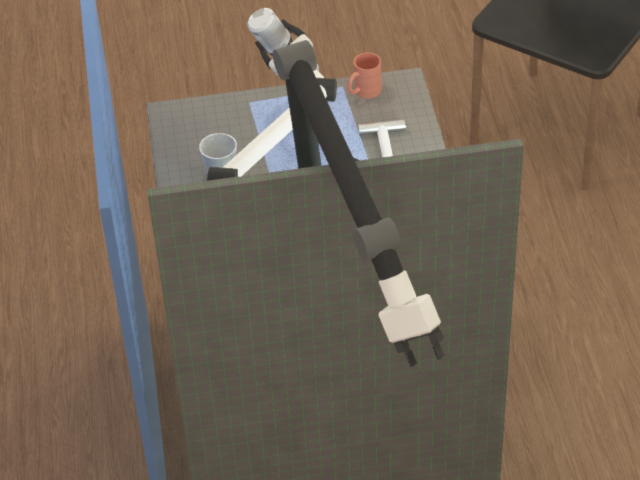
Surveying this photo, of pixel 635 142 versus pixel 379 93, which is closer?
pixel 379 93

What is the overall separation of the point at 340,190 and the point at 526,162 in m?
2.119

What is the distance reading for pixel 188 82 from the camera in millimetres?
5380

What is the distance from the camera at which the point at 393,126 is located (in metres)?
3.957

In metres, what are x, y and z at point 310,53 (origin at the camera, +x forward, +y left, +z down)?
(3.150, 0.018, -0.353)

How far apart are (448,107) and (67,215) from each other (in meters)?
1.240

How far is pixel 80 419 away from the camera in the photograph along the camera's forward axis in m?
4.435

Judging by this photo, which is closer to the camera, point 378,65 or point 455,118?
point 378,65

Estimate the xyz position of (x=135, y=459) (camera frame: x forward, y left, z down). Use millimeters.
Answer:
(4336, 480, 571)

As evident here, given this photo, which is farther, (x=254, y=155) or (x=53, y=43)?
(x=53, y=43)

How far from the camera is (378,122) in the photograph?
3966 millimetres

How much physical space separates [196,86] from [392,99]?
1434 mm

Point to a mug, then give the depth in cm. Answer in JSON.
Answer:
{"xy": [366, 76], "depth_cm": 401.6}

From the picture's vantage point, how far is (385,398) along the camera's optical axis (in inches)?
141.49

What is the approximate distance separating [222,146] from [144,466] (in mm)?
941

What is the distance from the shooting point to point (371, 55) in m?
4.048

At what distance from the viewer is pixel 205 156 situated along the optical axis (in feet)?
12.528

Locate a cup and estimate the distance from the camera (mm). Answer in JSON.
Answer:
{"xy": [217, 150], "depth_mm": 3895}

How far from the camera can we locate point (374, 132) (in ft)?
12.991
